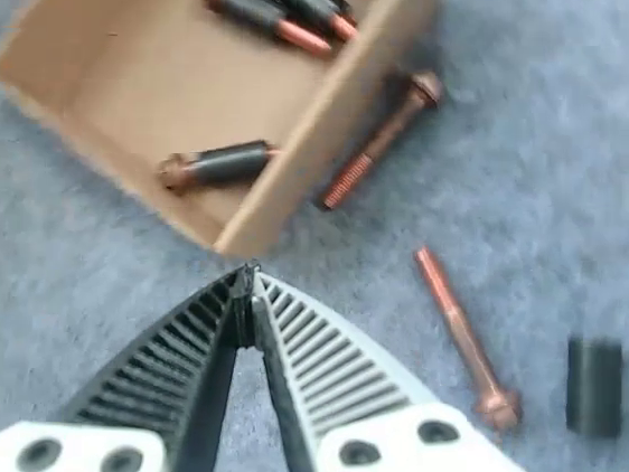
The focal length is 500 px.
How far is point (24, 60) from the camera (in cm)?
24.8
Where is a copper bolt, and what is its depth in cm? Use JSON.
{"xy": [426, 86], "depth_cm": 21.9}
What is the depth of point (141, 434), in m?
0.075
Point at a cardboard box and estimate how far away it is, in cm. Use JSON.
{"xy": [115, 56], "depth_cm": 28.1}
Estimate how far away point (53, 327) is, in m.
0.272
